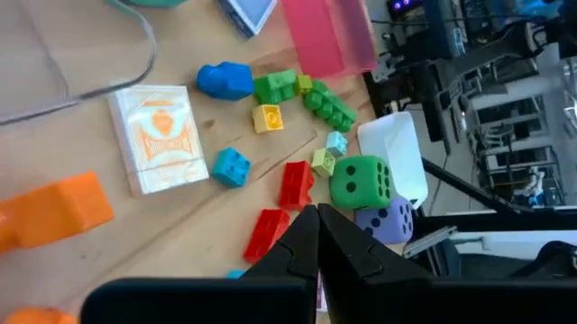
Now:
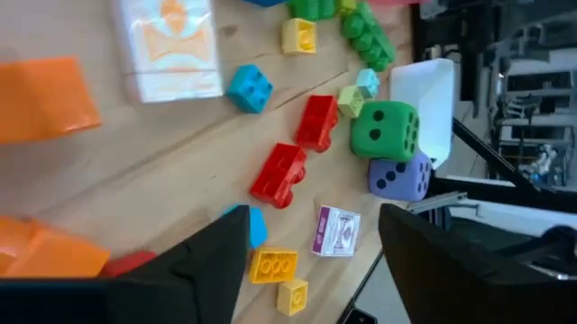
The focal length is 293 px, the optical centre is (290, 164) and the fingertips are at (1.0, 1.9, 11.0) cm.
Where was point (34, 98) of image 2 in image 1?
[65, 207]
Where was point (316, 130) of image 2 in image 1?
[296, 193]
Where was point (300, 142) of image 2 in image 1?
[283, 205]
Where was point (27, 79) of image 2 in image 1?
[61, 194]
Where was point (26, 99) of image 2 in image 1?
[59, 209]
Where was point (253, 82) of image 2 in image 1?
[233, 162]
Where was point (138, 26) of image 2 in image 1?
[136, 136]
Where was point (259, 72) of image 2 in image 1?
[237, 153]
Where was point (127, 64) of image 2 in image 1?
[129, 166]
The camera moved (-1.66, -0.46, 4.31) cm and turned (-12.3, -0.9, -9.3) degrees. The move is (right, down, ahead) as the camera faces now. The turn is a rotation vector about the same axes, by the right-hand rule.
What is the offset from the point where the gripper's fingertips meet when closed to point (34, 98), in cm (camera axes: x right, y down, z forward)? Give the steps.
In image 1: (65, 207)
Lens distortion: small
Corrected for the turn = (65, 207) rotated by (12.3, 0.9, 9.3) degrees = (72, 108)
Parallax in x = 72 - 34 = 38 px
Pixels from centre = 72 - 290 = -218 px
Depth = (focal length * move right - pixels from centre * move ahead) / parallax = (293 * (-1.66) - (-218) * 4.31) / 38 = (-486.38 - (-939.58)) / 38 = 453.2 / 38 = 11.9 cm
Right of the camera: about -10.6 cm
Down from the camera: about -2.8 cm
Offset = (right, down, depth) - fingertips = (-10.6, -2.8, 11.9) - (1.0, 1.9, 11.0) = (-11.6, -4.7, 0.9) cm
Would the fingertips close on that exact spot? no
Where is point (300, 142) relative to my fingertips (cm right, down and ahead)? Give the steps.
In image 1: (283, 205)
Lens distortion: small
Corrected for the turn = (283, 205) rotated by (12.3, 0.9, 9.3) degrees = (286, 141)
Parallax in x = 286 - 300 = -14 px
Pixels from centre = 286 - 290 = -4 px
Depth = (focal length * move right - pixels from centre * move ahead) / parallax = (293 * (-1.66) - (-4) * 4.31) / (-14) = (-486.38 - (-17.24)) / (-14) = -469.14 / (-14) = 33.5 cm
Right of the camera = (x - centre x) * depth / focal length = (300 - 290) * 33.5 / 293 = 1.1 cm
Down from the camera = (y - centre y) * depth / focal length = (142 - 164) * 33.5 / 293 = -2.5 cm
Offset = (right, down, depth) - fingertips = (1.1, -2.5, 33.5) - (1.0, 1.9, 11.0) = (0.1, -4.4, 22.5) cm
Would the fingertips close on that exact spot? no
